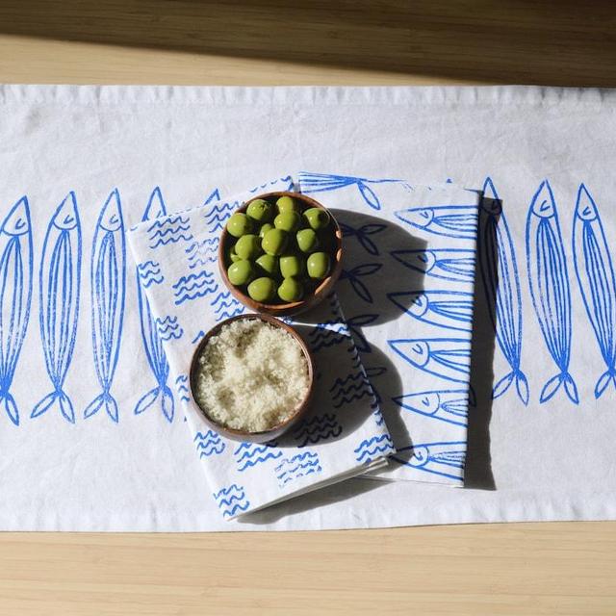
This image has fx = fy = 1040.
Find the depth of the small clay bowl at column 276, row 427. A rough figure will do. -> Somewhere near 81 cm.
Find the depth of the bowl of green olives at column 280, row 253. A rough figure will do. -> Depth: 83 cm.
For the log: distance between the folded napkin at column 206, row 304 and the small clay bowl at column 276, row 427? A rough figure will do. -> My estimate is 14 cm.
What's the camera's distance to the folded napkin at column 206, row 304? A rough figure will do. -> Estimated at 88 cm.
What's the straight distance from the bowl of grated cheese at column 252, row 377 over to the bowl of green olives at column 280, row 253? A rough figure will do. -> approx 10 cm
